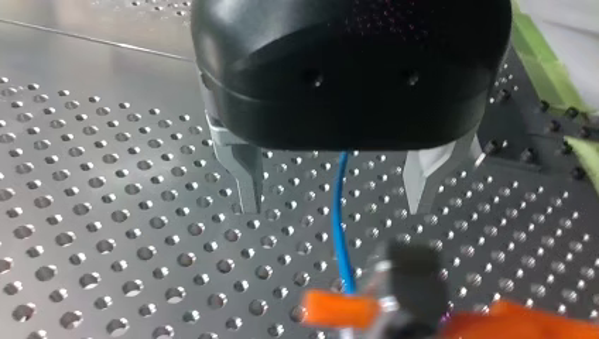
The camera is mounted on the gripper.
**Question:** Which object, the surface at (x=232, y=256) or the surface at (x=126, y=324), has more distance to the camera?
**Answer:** the surface at (x=232, y=256)

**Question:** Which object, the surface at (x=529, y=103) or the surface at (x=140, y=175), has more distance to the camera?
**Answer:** the surface at (x=529, y=103)

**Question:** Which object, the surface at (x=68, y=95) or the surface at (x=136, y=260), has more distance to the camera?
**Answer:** the surface at (x=68, y=95)

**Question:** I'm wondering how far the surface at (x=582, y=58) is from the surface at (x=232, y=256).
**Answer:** around 48.5 cm

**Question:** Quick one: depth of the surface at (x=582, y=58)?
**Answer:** around 49.7 cm

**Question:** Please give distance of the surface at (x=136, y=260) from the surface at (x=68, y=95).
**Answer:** around 14.1 cm

